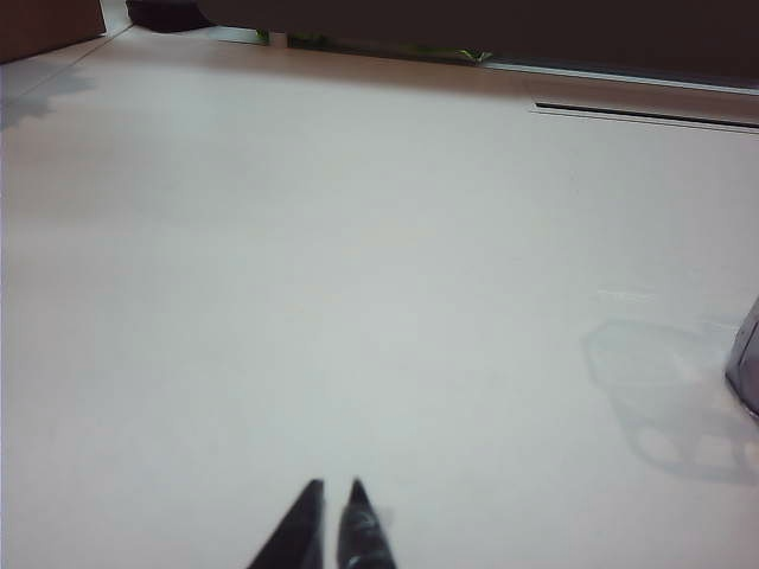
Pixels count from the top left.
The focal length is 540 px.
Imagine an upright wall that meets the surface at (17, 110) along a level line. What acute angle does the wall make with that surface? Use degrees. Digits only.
90

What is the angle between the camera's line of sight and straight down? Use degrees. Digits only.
52

